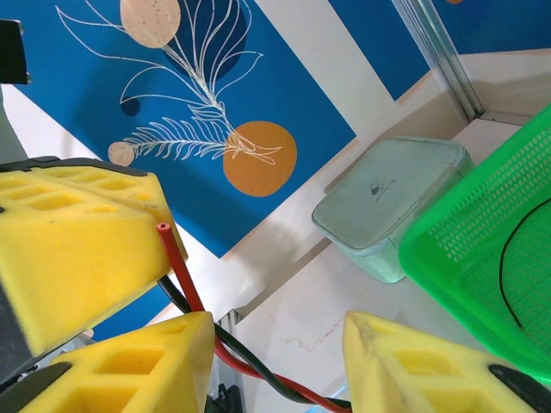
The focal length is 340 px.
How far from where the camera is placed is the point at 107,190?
9.7 centimetres

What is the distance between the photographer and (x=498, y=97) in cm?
67.2

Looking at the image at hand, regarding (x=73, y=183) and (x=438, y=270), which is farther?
(x=438, y=270)

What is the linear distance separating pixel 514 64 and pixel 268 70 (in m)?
0.432

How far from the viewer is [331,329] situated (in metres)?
0.586

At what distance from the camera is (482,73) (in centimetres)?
65.8

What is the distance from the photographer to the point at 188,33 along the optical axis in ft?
1.984

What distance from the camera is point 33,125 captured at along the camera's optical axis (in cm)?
60.7

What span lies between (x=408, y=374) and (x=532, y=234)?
51.1 cm

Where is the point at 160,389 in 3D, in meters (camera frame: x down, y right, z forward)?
(0.031, -0.019, 0.057)

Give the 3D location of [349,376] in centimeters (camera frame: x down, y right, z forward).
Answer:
(4.5, 2.0, 8.8)

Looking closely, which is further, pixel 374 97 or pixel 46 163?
pixel 374 97

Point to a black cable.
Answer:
(258,366)

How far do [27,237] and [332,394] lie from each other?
0.522m

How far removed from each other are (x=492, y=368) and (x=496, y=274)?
0.470 meters

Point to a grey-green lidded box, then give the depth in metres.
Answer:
(387, 202), 0.575 metres

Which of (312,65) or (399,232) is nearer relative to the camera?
(399,232)

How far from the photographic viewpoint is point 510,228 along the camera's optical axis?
478mm

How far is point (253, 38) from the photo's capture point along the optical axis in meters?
0.627
